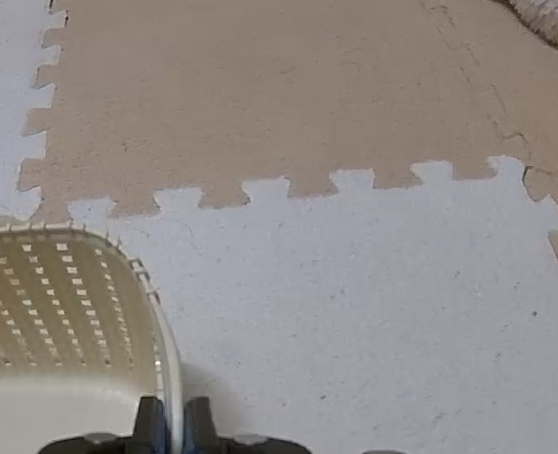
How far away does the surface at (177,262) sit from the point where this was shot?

Around 302 mm.

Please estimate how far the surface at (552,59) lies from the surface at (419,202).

Around 187 mm.

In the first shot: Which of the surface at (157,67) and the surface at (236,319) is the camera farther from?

The surface at (157,67).

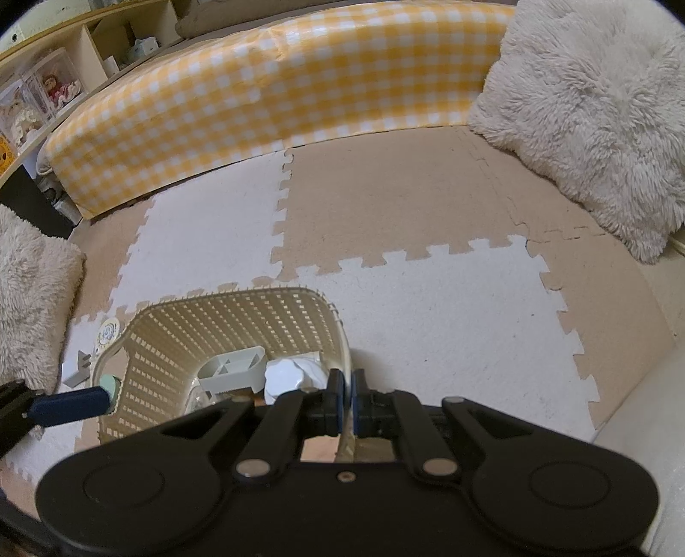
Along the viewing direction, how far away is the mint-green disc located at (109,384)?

Around 292 mm.

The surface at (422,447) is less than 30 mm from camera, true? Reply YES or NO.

NO.

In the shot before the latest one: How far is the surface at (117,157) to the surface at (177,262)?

Around 85 mm.

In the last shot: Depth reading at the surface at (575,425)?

Around 203 mm.

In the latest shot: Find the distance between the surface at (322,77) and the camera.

Around 392 mm.

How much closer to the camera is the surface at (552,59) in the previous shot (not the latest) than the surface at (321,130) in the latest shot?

80 mm.

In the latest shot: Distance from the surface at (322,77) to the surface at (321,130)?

Around 107 mm.

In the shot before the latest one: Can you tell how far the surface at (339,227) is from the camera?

Around 316 mm.

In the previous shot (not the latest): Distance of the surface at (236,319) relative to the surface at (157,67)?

Around 197 mm.

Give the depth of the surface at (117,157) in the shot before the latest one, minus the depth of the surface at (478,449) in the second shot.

285 mm.

